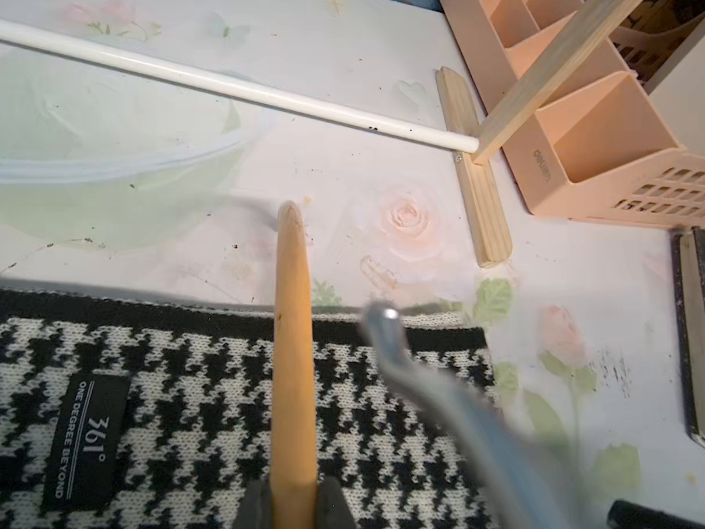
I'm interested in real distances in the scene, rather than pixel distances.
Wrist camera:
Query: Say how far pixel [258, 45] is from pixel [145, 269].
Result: 24.8 cm
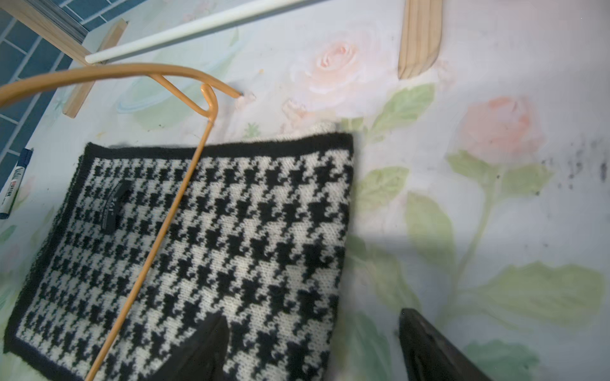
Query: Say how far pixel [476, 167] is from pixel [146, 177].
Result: 29.8 cm
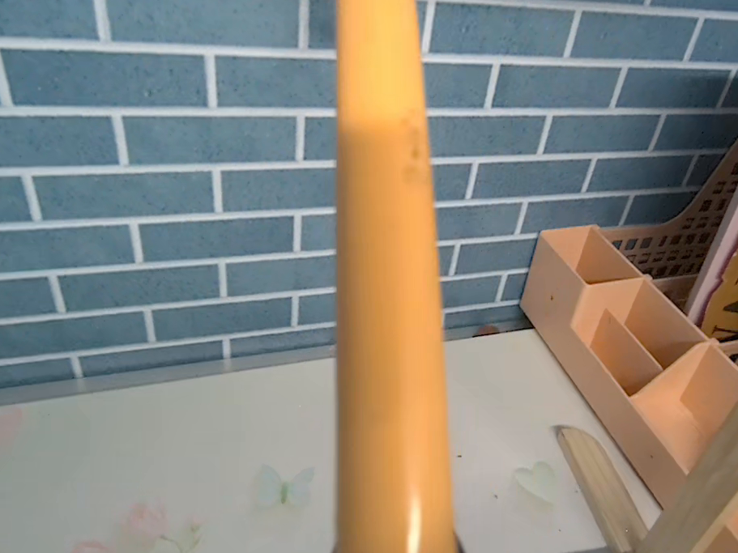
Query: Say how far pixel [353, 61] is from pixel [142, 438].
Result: 44.0 cm
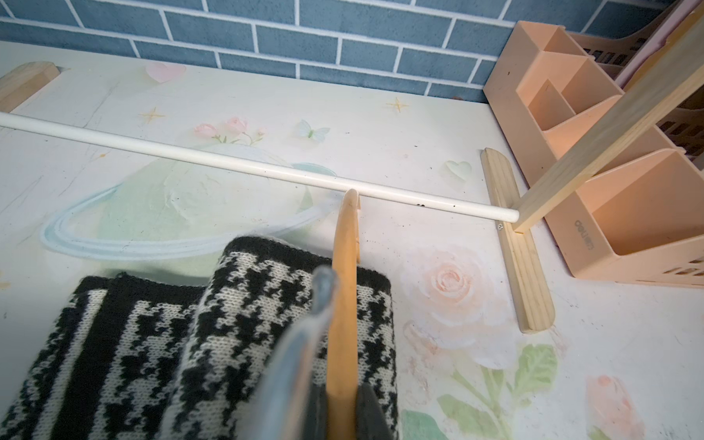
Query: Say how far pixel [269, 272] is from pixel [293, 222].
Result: 9.5 cm
